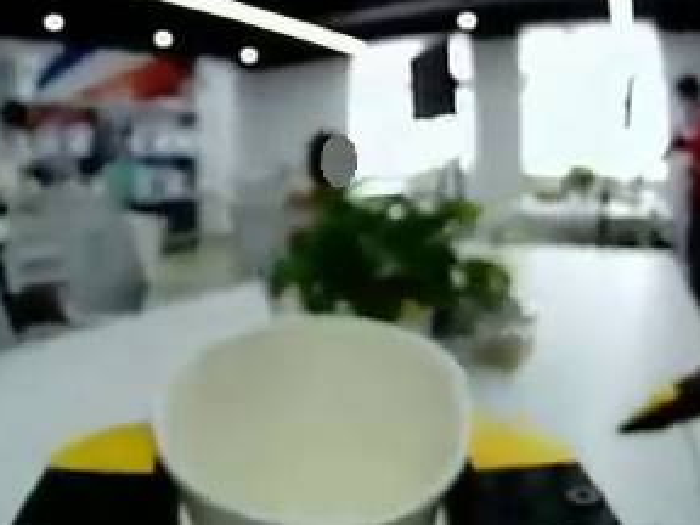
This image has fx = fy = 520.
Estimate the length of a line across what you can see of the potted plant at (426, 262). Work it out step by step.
Real size ≈ 35.9 cm
Edge pixels: (290, 237), (510, 278)
Size in the image = √((510 − 290)² + (278 − 237)²) = 224 px
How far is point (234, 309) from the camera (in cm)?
117.1
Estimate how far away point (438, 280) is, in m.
0.74
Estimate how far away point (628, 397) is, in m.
0.60
